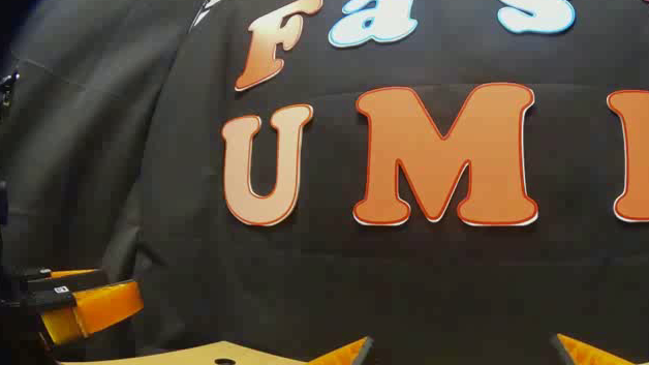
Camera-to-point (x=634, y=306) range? Around 37.3cm
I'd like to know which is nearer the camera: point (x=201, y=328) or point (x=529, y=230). Point (x=529, y=230)
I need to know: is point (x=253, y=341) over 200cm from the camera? No
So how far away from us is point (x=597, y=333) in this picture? Around 40.8cm
